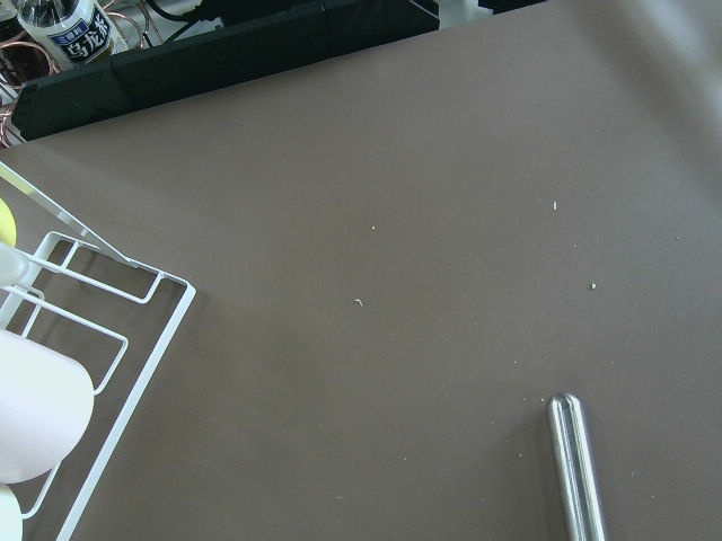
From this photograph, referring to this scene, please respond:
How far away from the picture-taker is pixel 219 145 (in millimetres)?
456

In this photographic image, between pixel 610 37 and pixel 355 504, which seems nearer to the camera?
pixel 355 504

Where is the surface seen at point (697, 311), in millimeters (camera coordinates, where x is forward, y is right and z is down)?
(386, 248, 28)

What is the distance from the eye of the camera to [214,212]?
43.4 centimetres

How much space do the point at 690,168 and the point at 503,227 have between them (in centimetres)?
16.4

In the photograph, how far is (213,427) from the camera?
374mm

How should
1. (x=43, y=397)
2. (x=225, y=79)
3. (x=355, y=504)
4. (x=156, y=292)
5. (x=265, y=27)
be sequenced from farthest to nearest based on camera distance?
1. (x=225, y=79)
2. (x=265, y=27)
3. (x=156, y=292)
4. (x=355, y=504)
5. (x=43, y=397)

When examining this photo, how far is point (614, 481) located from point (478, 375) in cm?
11.0

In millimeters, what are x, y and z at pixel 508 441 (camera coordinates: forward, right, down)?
(362, 101, 116)

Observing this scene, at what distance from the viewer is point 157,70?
443mm

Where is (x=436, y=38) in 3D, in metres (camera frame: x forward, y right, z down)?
(0.486, 0.069, -0.218)

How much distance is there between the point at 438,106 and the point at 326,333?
22.3cm

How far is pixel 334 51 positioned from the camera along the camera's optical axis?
481mm

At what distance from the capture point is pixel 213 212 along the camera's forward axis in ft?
1.425

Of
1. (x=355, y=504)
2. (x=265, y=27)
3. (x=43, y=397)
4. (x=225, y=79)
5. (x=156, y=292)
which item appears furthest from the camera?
(x=225, y=79)

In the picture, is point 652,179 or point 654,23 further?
point 654,23

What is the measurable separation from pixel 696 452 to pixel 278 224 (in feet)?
1.128

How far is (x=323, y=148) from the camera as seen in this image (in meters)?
0.451

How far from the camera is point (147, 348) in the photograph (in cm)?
39.5

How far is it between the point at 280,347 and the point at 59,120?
0.942 ft

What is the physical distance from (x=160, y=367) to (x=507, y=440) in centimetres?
25.5

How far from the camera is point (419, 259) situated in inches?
16.17

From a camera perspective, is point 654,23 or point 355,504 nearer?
point 355,504
